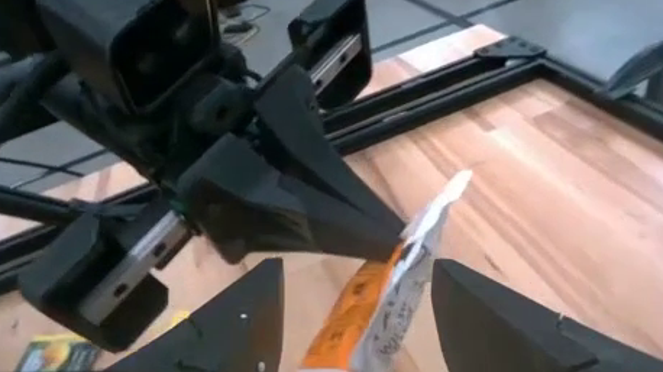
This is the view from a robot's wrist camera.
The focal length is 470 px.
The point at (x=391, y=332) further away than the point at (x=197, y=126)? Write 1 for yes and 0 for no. 0
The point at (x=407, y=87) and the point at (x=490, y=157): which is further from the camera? the point at (x=407, y=87)
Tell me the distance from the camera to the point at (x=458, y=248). about 38.7 cm
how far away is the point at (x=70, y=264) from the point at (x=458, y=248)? about 30.3 cm
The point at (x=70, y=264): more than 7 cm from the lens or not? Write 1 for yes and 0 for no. 1
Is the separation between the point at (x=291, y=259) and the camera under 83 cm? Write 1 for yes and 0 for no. 1
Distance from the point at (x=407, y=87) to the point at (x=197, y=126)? about 42.7 cm
